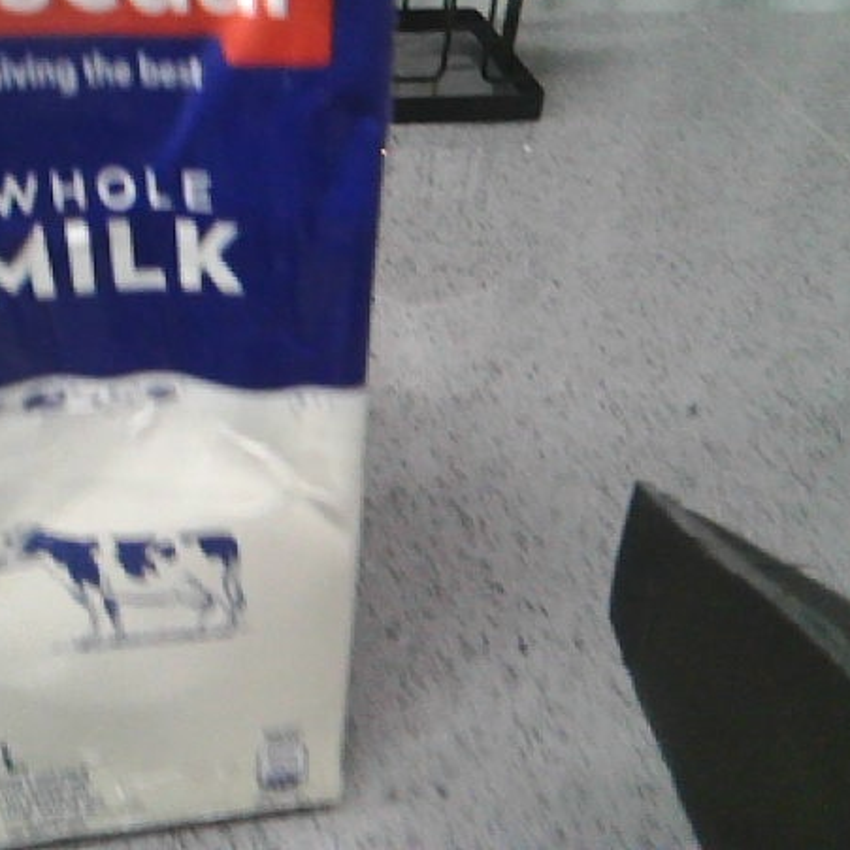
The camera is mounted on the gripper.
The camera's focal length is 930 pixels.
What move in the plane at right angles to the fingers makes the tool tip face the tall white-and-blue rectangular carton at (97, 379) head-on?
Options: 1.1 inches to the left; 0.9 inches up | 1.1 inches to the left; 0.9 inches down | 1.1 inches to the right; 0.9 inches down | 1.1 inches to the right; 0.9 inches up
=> 1.1 inches to the left; 0.9 inches up
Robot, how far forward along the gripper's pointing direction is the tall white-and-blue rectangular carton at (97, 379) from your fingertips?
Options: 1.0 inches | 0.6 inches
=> 1.0 inches
